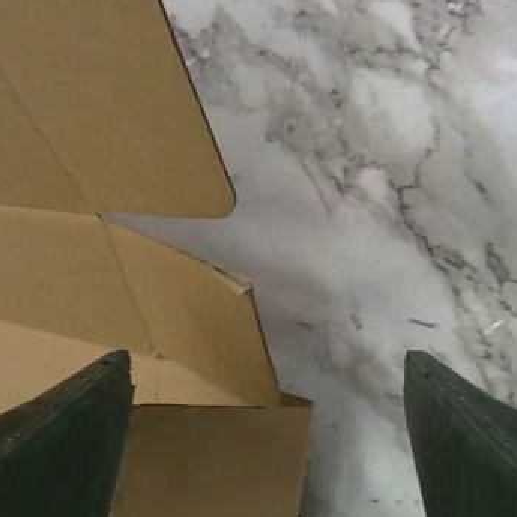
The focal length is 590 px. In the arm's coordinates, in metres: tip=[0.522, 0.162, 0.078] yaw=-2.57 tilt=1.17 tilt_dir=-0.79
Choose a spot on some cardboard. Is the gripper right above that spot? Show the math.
Cardboard: pixel (2, 96)
Spot straight below the gripper: (351, 383)
Offset right in the picture ≈ -0.048 m
Offset up in the picture ≈ 0.066 m
Picture right, in the arm's axes = (cos(yaw), sin(yaw)) = (cos(-2.57), sin(-2.57)) = (-0.841, -0.541)
Picture up, in the arm's axes = (-sin(yaw), cos(yaw)) = (0.541, -0.841)
Move = offset right · picture right + offset up · picture up = -0.048 · (-0.841, -0.541) + 0.066 · (0.541, -0.841) = (0.076, -0.030) m
Target = tip + move = (0.522, 0.162) + (0.076, -0.030) = (0.598, 0.132) m
Length of the move = √(0.076² + (-0.030)²) = 0.082 m
Lined up (within 0.02 m)? 0.082 ≥ 0.02, so no
